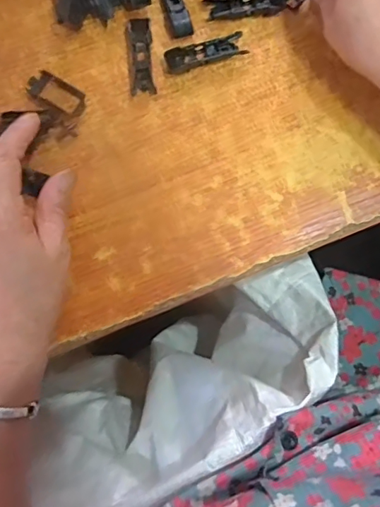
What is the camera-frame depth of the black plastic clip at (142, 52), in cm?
40.8
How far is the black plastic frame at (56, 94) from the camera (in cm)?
40.0
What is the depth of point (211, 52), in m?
0.408
